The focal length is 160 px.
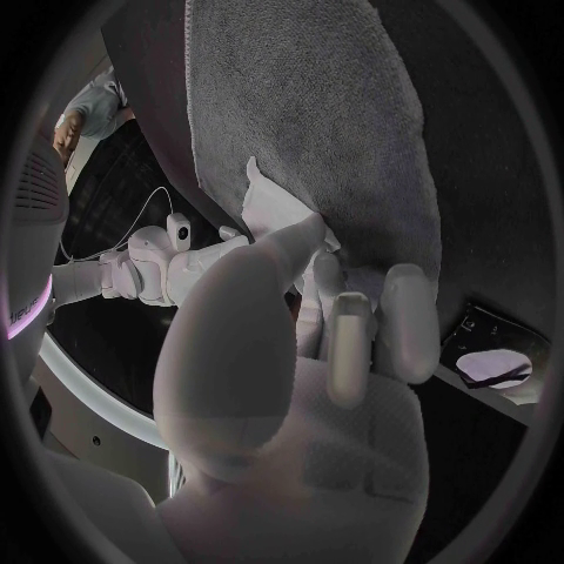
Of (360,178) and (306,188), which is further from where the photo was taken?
(306,188)

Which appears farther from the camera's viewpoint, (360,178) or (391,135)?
(360,178)

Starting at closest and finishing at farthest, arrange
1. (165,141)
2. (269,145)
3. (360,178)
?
(360,178) → (269,145) → (165,141)

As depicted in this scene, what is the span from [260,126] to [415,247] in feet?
0.364

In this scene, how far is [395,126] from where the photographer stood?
39mm

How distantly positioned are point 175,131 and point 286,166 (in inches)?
7.33

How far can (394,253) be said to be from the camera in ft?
0.294

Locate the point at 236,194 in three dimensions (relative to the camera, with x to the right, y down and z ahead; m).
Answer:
(-0.062, -0.092, 0.191)

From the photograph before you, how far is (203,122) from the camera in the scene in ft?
0.338

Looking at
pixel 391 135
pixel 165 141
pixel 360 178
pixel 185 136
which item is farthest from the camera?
pixel 165 141

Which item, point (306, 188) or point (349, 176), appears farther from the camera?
point (306, 188)

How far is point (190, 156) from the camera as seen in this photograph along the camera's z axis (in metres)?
0.189

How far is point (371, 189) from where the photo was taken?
69mm

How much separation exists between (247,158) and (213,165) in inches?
3.01

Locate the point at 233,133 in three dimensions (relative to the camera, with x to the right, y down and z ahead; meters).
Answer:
(-0.039, -0.092, 0.099)

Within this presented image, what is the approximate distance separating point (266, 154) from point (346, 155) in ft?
0.200

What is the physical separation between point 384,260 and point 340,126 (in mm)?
80

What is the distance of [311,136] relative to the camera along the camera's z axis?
69 mm

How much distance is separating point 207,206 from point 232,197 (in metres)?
0.223

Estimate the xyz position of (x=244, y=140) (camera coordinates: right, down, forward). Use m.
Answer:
(-0.029, -0.086, 0.100)

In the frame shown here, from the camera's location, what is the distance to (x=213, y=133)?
110 mm

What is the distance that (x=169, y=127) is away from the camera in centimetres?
14.6

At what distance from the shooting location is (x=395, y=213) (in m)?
0.069
